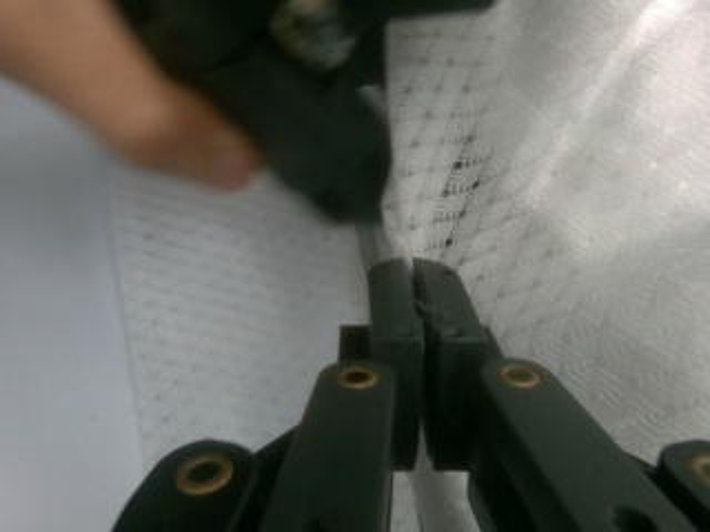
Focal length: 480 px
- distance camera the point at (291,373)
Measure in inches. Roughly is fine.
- 6 in
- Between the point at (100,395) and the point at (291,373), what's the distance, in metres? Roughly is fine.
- 0.06 m
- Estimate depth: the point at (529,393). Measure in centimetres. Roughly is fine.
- 7 cm
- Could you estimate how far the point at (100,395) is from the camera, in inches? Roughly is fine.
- 6 in
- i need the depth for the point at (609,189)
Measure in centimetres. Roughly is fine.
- 18 cm
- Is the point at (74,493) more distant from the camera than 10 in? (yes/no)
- no
